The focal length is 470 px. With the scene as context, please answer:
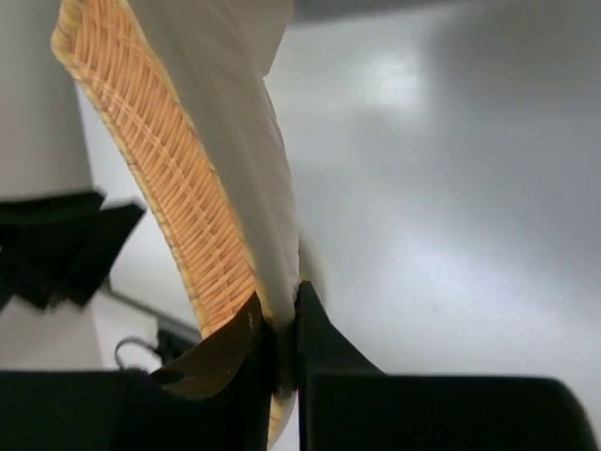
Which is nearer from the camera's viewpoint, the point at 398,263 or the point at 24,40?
the point at 398,263

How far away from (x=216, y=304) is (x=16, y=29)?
643mm

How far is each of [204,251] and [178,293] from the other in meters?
0.447

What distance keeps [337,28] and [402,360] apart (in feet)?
0.974

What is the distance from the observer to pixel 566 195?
0.309 m

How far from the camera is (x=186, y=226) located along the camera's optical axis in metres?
0.215

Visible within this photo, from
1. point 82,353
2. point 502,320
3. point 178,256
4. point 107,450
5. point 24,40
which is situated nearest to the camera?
point 107,450

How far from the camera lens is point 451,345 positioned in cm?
39.3

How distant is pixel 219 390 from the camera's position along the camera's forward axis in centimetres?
6.5

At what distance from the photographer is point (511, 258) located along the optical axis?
34.2 cm

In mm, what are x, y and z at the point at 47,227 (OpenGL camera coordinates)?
(-165, -2, -306)

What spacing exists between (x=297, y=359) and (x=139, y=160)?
0.525ft

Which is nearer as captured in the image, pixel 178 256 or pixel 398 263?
pixel 178 256

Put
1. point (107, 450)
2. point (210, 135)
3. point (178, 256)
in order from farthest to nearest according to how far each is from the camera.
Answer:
point (178, 256)
point (210, 135)
point (107, 450)

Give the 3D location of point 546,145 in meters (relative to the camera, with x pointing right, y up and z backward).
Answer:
(0.164, 0.053, -0.309)

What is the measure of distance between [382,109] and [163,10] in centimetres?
30.2

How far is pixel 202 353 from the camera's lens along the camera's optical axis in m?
0.087

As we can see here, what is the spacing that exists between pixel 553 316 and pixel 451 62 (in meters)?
0.197

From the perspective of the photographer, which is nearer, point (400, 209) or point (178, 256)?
point (178, 256)

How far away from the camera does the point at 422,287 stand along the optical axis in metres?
0.396

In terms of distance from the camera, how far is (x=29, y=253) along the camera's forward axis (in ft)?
0.994

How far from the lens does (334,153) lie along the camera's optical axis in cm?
41.9

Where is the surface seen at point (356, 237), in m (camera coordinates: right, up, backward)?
(0.051, -0.011, -0.427)
